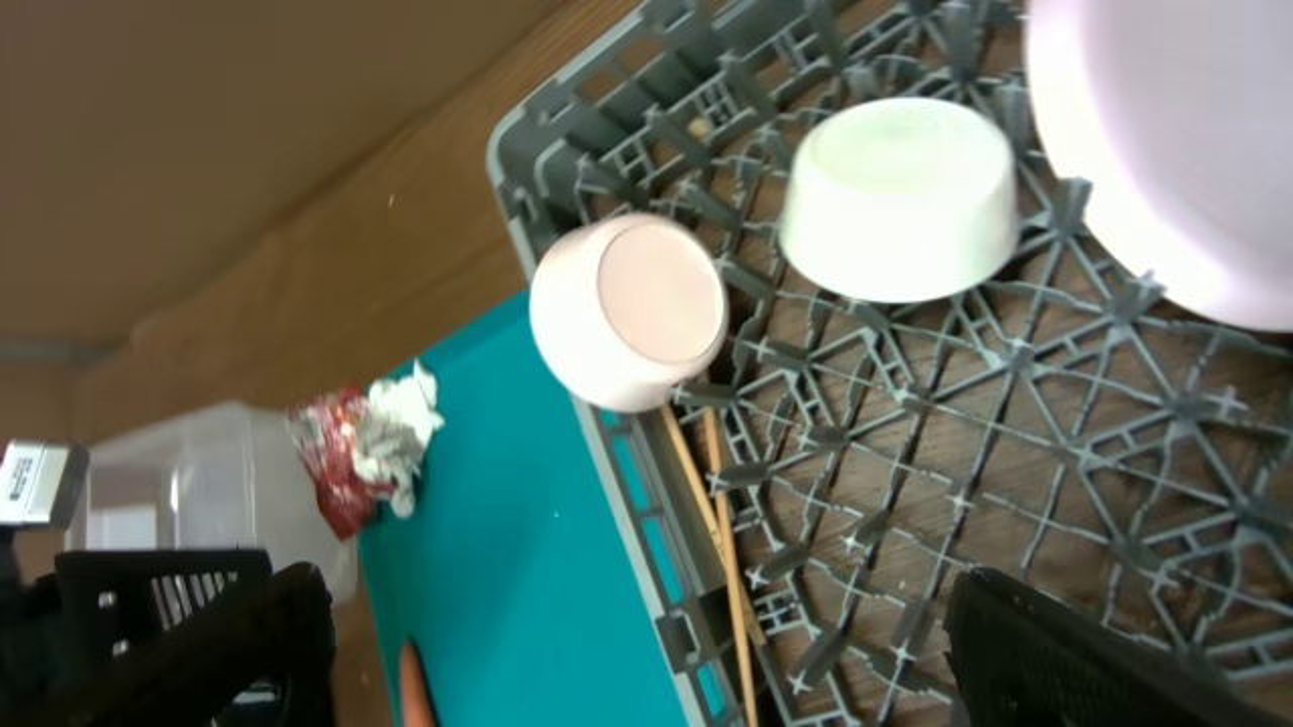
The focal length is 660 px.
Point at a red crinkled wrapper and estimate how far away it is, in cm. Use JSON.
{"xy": [326, 421], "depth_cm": 59.1}
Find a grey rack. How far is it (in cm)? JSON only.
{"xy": [1031, 427], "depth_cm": 35.1}
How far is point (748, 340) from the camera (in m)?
0.426
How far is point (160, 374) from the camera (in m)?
0.819
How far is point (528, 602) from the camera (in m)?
0.505
